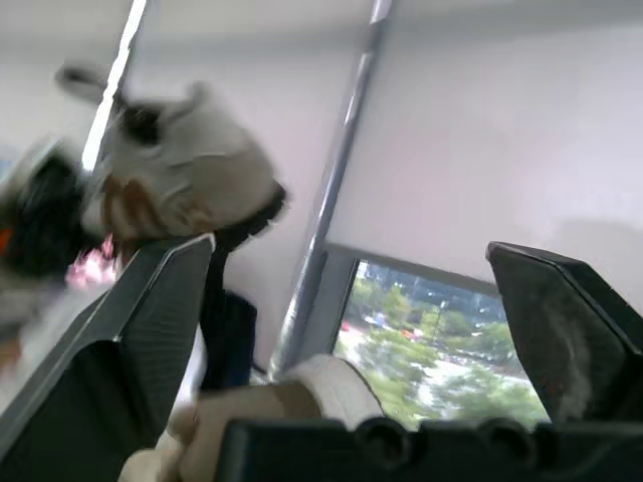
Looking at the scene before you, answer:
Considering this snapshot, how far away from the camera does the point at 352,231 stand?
100.8 cm

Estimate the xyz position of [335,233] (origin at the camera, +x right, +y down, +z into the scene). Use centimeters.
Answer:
(3.1, -2.0, 102.8)

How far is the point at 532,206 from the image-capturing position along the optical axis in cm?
82.1

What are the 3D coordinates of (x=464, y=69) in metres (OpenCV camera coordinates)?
(0.328, -0.397, 0.903)

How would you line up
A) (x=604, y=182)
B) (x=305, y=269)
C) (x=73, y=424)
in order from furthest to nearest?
(x=305, y=269) → (x=604, y=182) → (x=73, y=424)

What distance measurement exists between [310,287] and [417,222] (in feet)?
1.07

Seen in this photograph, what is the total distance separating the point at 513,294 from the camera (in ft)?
0.30

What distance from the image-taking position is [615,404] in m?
0.06

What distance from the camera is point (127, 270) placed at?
3.01 inches

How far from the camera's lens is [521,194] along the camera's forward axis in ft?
2.73

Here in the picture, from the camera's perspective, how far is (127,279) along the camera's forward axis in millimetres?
73

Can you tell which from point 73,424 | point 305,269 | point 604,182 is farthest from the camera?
point 305,269

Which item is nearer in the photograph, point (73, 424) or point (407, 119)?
point (73, 424)

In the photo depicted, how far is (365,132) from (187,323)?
979 mm

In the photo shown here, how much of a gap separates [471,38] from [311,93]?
41.9cm

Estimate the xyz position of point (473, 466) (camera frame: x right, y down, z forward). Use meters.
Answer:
(0.019, 0.029, 0.050)

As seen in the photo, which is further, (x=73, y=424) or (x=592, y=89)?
(x=592, y=89)

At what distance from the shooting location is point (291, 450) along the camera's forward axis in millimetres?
48

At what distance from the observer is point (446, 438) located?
2.03 inches

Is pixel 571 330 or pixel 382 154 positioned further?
pixel 382 154

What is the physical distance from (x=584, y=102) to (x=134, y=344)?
977mm

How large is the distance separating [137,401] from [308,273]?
0.99m

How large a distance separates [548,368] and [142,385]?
7.5 cm
